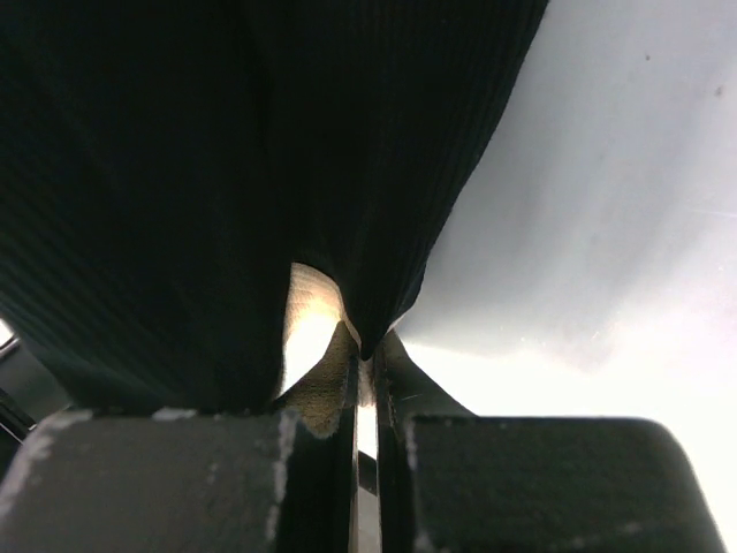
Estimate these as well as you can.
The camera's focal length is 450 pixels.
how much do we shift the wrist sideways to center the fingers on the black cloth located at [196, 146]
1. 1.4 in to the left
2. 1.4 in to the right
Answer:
1
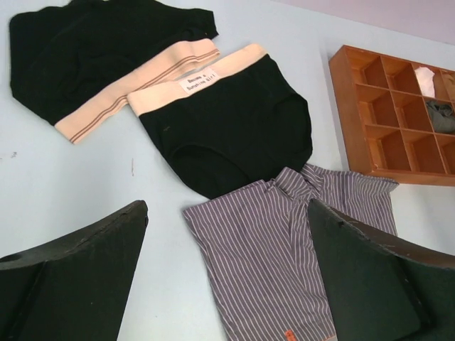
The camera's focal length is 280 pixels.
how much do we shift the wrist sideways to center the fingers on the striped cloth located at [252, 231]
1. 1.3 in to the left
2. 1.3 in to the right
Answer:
2
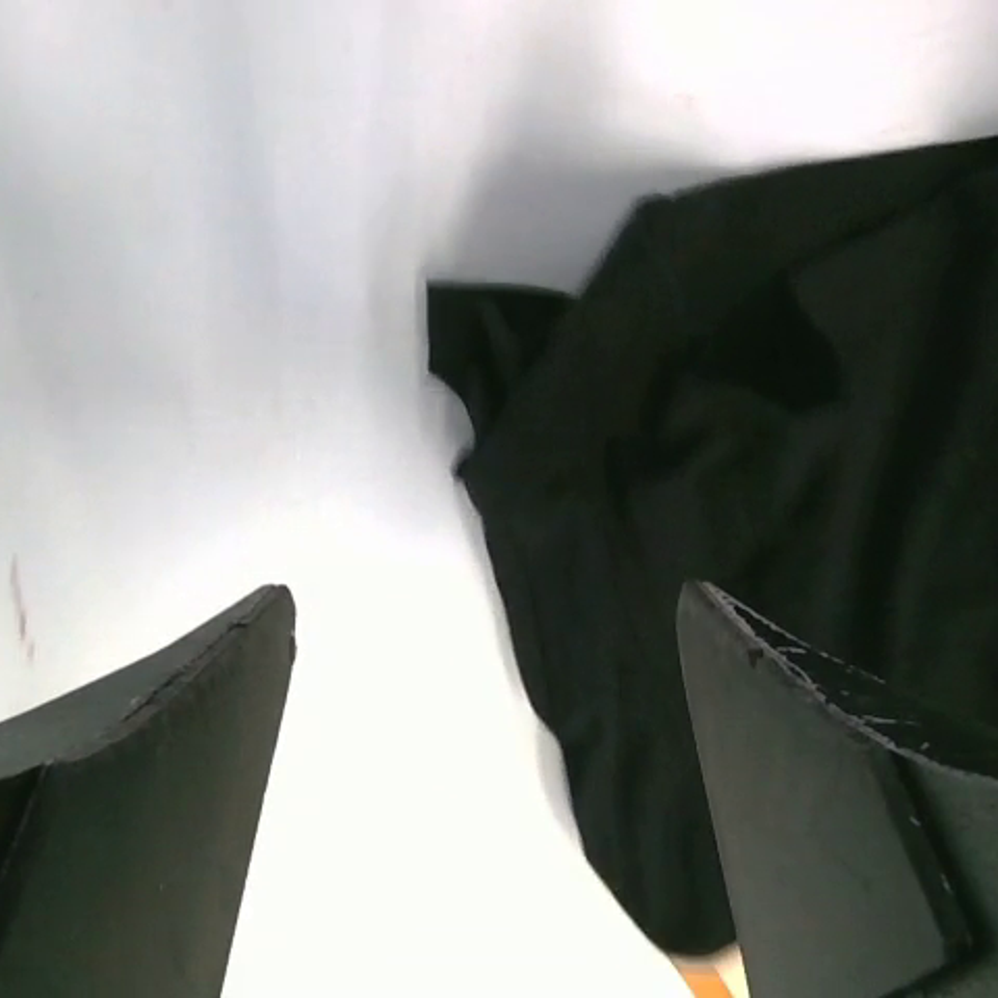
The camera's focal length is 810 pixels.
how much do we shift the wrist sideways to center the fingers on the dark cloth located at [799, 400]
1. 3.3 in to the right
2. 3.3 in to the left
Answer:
1
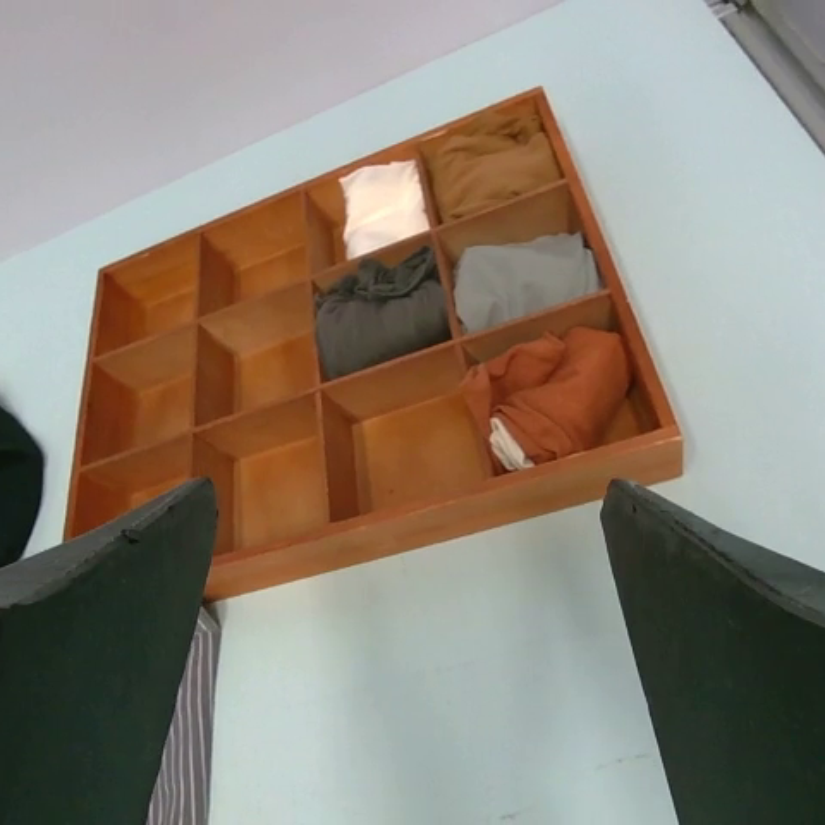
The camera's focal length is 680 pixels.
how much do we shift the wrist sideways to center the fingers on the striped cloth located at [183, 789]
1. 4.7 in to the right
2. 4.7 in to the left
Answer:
2
